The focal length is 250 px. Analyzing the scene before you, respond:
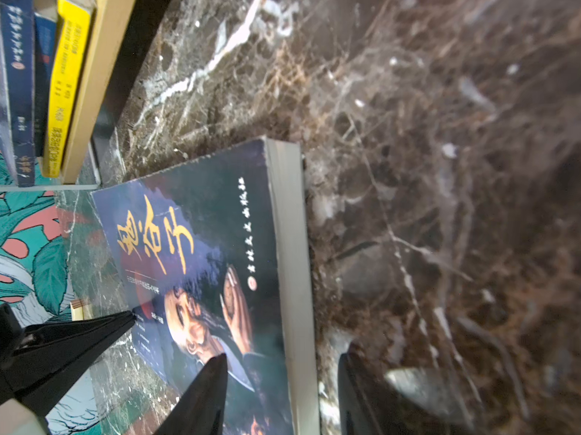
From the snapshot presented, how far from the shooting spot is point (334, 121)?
0.297 ft

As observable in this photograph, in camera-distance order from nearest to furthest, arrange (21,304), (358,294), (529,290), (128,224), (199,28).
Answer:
(529,290), (358,294), (199,28), (128,224), (21,304)

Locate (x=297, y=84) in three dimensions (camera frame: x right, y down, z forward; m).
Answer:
(0.002, -0.049, 0.099)

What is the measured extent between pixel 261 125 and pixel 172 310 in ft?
0.42

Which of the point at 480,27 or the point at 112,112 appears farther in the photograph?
the point at 112,112

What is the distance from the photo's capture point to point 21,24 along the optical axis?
118mm

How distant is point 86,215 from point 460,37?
1.509 feet

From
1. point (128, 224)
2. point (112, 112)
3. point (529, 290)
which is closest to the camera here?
point (529, 290)

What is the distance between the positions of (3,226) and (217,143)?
2.348 feet

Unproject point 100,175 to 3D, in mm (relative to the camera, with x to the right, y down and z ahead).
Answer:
(-226, -47, 286)

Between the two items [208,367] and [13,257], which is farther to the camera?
[13,257]

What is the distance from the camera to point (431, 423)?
0.08 metres

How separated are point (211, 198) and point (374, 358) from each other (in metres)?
0.09

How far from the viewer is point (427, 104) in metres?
0.07

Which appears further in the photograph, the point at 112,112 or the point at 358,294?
the point at 112,112

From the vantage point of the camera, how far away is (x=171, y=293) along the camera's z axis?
0.531 ft

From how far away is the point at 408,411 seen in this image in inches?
3.30

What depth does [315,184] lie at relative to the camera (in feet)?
0.32

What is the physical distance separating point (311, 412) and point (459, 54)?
0.13 meters

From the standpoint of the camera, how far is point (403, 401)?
3.33 inches

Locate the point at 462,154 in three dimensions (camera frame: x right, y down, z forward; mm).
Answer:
(46, -16, 68)

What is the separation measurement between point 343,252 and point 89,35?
0.18 metres

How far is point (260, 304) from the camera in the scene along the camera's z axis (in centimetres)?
10.1
